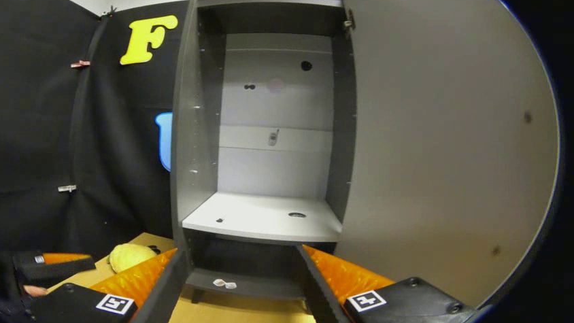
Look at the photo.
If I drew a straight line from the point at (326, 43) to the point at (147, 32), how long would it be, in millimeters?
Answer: 806
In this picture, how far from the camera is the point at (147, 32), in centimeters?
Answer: 69.3
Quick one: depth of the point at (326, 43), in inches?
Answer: 24.4
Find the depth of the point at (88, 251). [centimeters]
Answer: 65.0
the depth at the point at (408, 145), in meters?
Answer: 0.243
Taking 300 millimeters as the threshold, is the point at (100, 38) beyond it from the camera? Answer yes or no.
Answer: Yes
